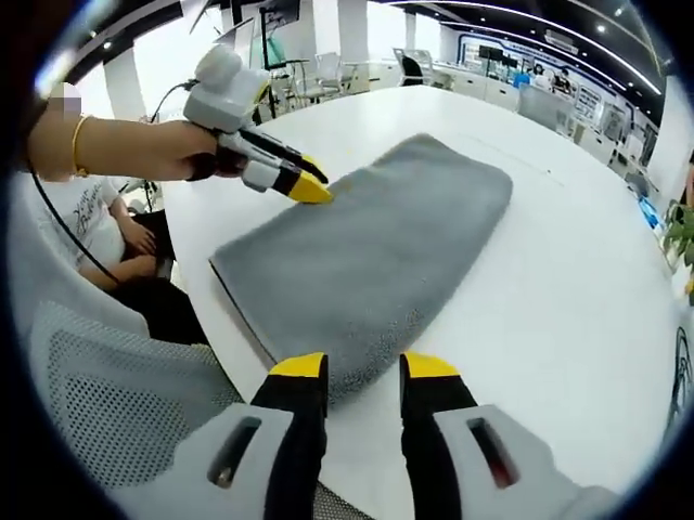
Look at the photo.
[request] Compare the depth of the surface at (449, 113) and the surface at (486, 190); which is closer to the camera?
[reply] The surface at (486, 190)
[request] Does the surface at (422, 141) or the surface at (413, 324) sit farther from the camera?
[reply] The surface at (422, 141)
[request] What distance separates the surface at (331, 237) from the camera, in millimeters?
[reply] 210 mm
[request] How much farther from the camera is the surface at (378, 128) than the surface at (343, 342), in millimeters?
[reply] 290 mm
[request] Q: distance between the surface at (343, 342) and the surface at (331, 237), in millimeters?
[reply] 99 mm
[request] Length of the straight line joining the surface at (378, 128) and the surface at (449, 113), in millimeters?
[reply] 285 mm
